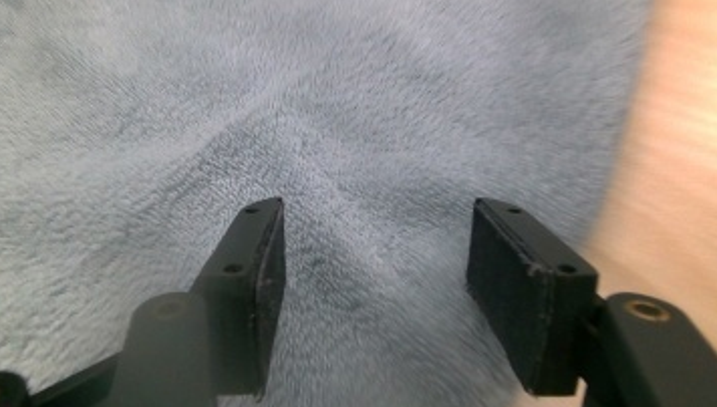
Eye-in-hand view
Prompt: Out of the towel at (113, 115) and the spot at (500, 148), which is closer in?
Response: the spot at (500, 148)

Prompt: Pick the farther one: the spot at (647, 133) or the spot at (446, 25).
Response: the spot at (446, 25)

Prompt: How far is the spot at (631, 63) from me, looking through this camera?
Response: 0.153 m

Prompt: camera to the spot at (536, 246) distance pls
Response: 0.079 m

